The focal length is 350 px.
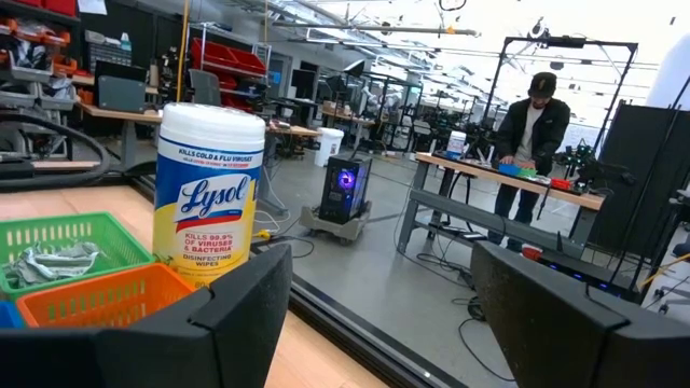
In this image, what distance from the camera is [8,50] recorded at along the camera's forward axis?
6.143 feet

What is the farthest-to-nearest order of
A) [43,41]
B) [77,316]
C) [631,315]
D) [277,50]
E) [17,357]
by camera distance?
[277,50] > [43,41] > [77,316] > [631,315] > [17,357]

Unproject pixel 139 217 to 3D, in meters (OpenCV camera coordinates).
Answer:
(-0.348, 0.036, 0.582)

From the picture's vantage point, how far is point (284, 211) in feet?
10.137

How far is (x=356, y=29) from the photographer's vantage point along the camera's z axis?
4.987m

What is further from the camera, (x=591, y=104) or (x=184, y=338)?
(x=591, y=104)

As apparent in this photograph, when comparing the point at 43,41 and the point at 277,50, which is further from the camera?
the point at 277,50

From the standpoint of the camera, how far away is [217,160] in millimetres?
331

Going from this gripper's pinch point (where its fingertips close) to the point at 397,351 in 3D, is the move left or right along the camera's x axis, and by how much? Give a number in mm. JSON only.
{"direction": "right", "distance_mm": 42}

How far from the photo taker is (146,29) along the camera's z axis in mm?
3708

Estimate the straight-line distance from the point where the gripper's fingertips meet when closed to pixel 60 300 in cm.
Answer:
31.9

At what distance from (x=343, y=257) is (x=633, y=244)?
6.407 ft

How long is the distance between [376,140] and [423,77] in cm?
112.2

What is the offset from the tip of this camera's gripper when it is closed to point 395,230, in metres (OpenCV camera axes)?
(0.438, 0.305, 3.151)

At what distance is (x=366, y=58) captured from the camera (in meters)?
5.169

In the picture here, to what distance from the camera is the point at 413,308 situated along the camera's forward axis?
205.8cm

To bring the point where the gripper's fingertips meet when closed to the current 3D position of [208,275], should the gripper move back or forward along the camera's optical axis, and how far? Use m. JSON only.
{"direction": "forward", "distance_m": 0.257}

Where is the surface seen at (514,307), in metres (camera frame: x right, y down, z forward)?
(0.040, 0.027, 0.083)

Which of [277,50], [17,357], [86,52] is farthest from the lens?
[277,50]

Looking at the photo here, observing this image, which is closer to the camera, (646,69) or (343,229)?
(343,229)

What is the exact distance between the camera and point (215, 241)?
1.177 feet

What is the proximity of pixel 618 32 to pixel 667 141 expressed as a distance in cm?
218.5

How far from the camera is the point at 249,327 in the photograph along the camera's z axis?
0.073 m

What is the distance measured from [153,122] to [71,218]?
7.586 feet

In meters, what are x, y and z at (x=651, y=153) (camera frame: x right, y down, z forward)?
(2.044, -0.281, 2.317)

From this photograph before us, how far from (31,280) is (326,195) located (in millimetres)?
2489

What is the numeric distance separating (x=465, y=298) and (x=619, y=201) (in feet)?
4.029
